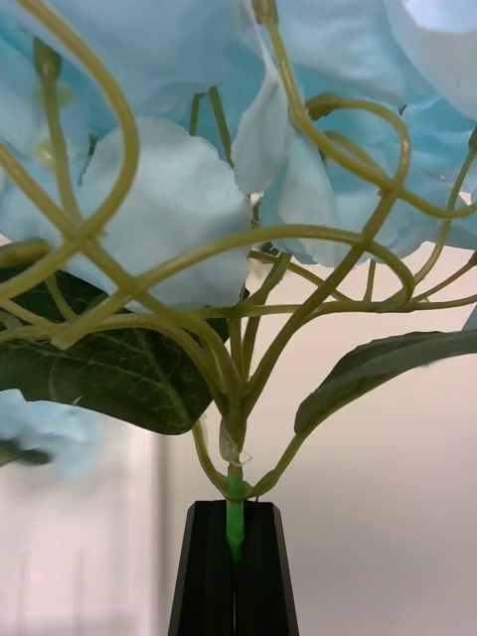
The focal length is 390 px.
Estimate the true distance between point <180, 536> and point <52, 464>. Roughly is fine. 14 centimeters
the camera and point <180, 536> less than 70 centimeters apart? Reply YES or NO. YES
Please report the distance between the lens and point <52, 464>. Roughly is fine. 38 centimeters
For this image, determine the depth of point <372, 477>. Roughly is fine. 41 centimeters
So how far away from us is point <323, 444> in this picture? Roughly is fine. 42 centimeters
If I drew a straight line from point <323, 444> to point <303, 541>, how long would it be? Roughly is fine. 10 centimeters
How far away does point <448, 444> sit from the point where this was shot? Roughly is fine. 43 centimeters
